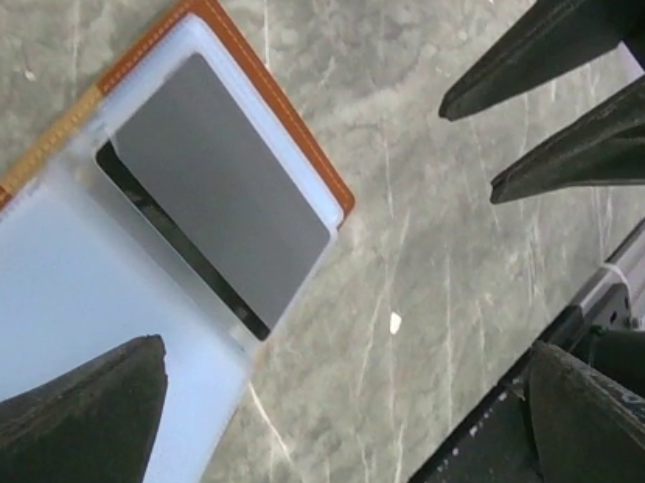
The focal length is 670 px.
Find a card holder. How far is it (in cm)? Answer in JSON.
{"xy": [153, 230], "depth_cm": 20.2}
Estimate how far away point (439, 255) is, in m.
0.35
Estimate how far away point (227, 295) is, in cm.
22.4
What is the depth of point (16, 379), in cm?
16.8
